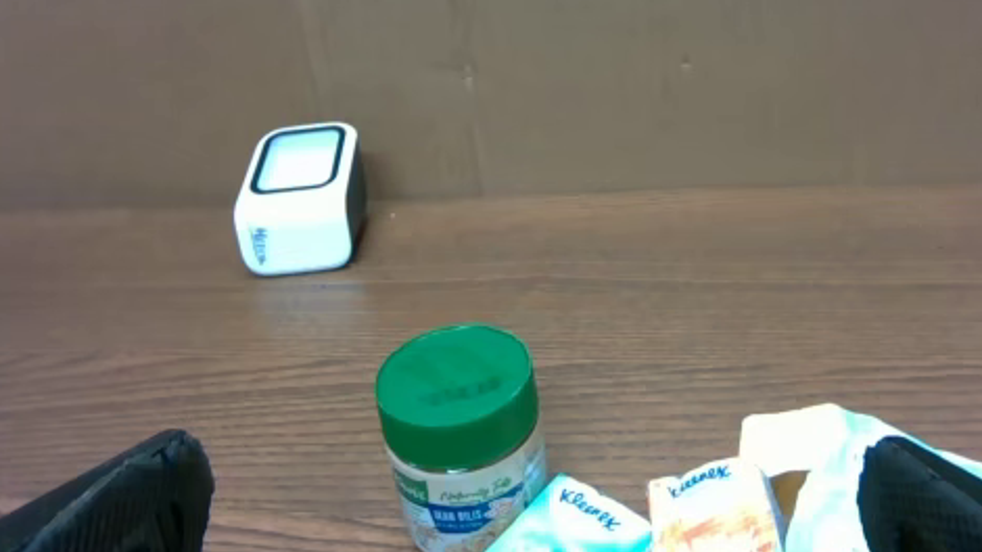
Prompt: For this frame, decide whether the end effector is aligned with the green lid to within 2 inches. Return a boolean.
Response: false

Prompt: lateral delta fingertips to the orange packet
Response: right by 2.6 inches

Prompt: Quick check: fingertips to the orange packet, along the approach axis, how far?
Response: about 5.0 inches

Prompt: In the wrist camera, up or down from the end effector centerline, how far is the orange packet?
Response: down by 5.7 inches

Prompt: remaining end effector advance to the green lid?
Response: about 5.7 inches

